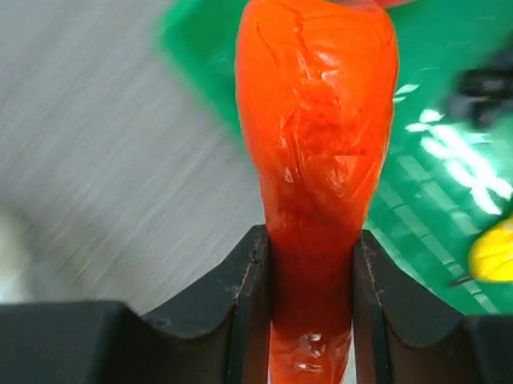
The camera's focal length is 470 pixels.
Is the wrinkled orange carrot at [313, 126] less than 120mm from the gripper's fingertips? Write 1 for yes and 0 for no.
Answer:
1
